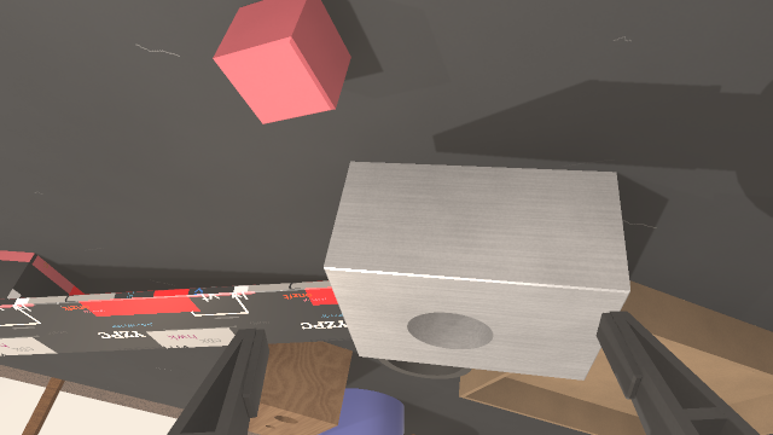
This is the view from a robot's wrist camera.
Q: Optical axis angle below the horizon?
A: 35°
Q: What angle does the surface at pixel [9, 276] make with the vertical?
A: 0°
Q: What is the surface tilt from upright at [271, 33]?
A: 0°
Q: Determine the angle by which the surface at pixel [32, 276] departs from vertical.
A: 0°
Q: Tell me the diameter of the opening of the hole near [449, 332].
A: 1.2 inches
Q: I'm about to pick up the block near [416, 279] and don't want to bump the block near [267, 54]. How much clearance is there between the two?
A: 1.7 inches
